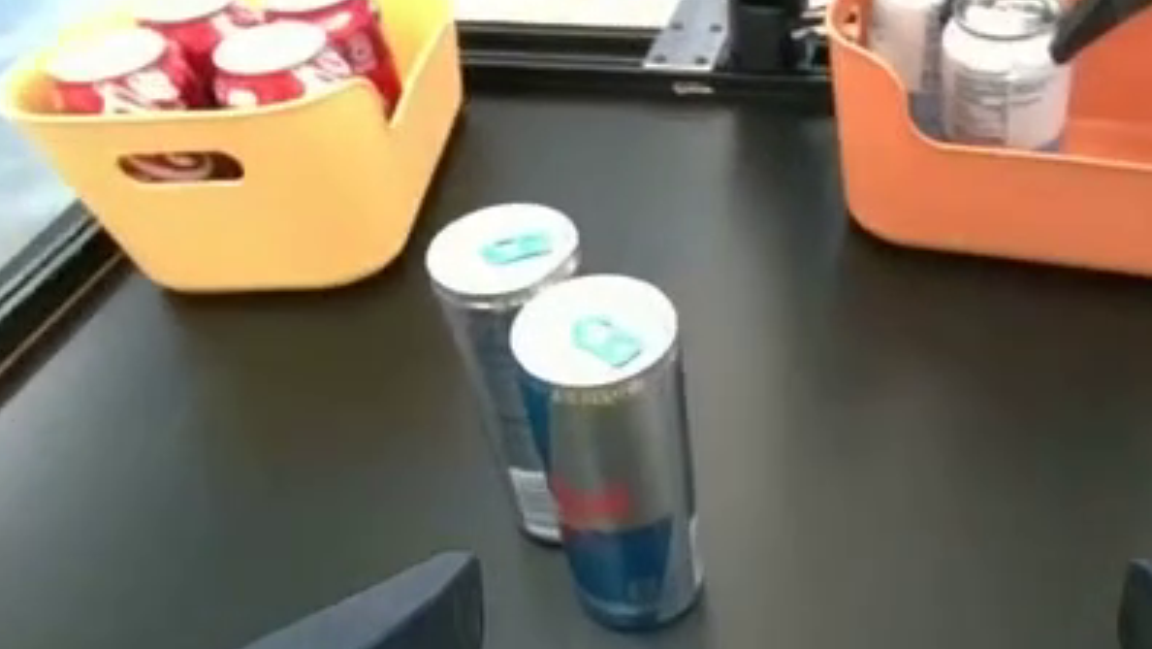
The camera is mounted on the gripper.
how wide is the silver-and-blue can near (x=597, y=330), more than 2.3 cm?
Yes.
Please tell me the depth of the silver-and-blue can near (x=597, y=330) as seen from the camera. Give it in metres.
Roughly 0.293 m.
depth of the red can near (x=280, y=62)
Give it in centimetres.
It's 45.3 cm away.
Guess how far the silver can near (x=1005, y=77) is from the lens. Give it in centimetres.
I'd say 45.6 cm.
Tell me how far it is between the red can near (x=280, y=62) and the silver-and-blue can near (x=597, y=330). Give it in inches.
Close to 11.0 in.
